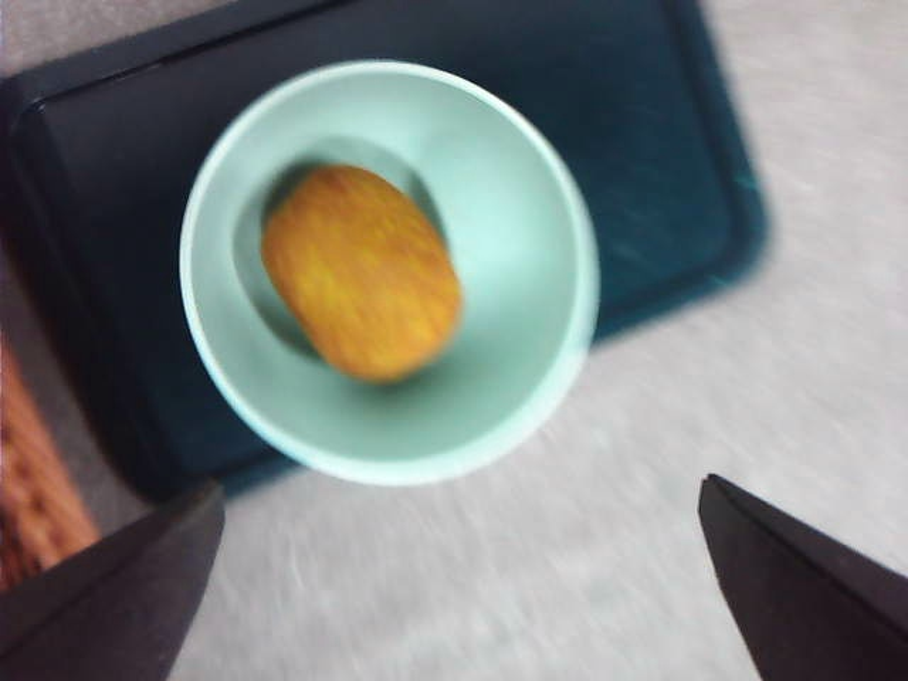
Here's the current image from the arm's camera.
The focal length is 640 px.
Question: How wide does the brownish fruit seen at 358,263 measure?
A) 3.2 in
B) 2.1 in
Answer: B

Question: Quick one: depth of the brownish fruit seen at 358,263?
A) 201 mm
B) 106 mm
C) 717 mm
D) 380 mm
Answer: A

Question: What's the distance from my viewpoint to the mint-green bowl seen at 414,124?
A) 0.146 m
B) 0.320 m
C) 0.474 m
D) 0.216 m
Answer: D

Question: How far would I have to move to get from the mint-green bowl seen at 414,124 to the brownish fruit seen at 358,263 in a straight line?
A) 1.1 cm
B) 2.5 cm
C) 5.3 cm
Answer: C

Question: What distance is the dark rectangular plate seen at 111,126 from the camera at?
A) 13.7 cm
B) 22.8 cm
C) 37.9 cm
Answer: B

